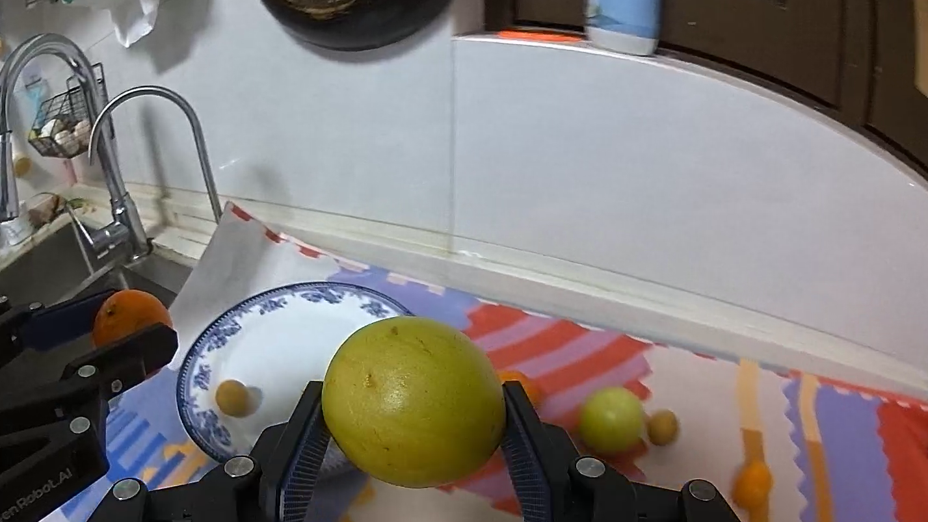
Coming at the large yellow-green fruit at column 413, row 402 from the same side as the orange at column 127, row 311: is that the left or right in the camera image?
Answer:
left
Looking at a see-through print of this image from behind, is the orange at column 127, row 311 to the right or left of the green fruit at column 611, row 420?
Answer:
right
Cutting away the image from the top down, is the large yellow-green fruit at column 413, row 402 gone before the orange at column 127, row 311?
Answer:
no
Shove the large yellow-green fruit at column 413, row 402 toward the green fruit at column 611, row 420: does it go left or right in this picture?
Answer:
right
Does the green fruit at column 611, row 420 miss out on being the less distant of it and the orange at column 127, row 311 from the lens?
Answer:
yes
